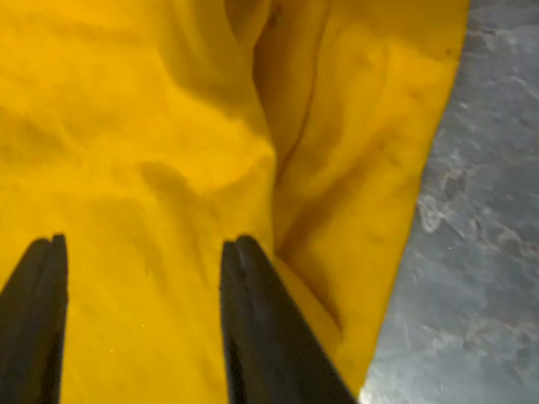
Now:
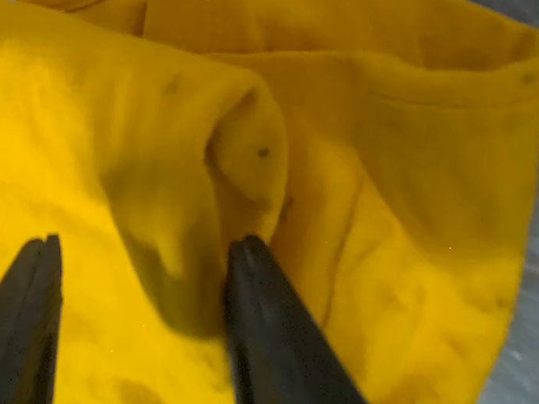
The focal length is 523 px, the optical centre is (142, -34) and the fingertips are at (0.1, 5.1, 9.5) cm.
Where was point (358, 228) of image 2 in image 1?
[335, 13]
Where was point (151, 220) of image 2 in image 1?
out of view
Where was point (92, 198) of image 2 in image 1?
out of view
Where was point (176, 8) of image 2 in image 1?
out of view
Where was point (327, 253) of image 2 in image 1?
[310, 39]
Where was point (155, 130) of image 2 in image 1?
out of view
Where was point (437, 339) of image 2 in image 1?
[400, 93]
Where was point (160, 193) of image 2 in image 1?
out of view
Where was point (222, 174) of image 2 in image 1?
out of view
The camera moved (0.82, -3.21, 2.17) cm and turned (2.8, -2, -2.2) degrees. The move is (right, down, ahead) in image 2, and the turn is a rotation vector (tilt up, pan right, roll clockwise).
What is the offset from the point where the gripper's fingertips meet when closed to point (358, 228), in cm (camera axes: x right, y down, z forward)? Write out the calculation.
Match in image 1: (335, 13)
Lens distortion: small, but non-square pixels can throw off triangulation
Depth by eye ≈ 10.8 cm
Right of the camera ≈ 4.5 cm
Down from the camera ≈ 5.1 cm
Offset = (right, down, depth) − fingertips = (4.5, 5.1, 10.8) − (0.1, 5.1, 9.5) = (4.4, 0.0, 1.3) cm
Between the fingers? maybe
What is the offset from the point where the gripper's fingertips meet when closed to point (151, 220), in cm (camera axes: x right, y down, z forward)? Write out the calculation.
Match in image 1: out of view, so can't triangulate
Depth by eye ≈ 9.7 cm
Right of the camera ≈ 0.2 cm
Down from the camera ≈ 4.4 cm
Offset = (right, down, depth) − fingertips = (0.2, 4.4, 9.7) − (0.1, 5.1, 9.5) = (0.1, -0.7, 0.2) cm
Between the fingers? yes
